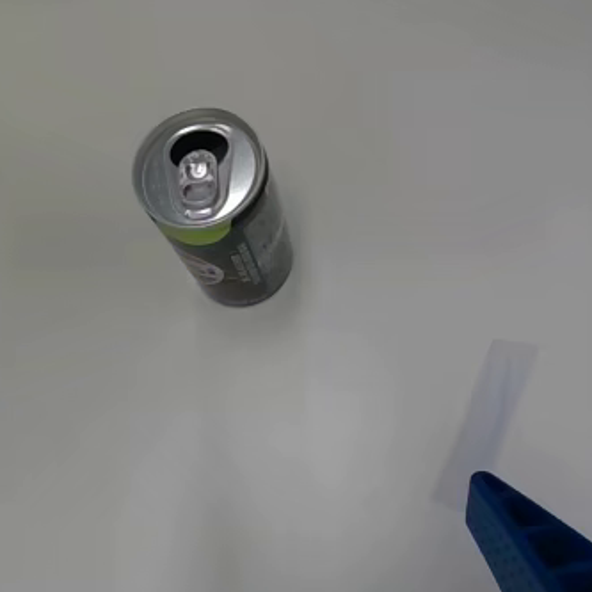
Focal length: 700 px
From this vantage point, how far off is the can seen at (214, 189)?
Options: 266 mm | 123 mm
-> 266 mm
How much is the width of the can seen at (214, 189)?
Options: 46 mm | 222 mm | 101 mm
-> 46 mm
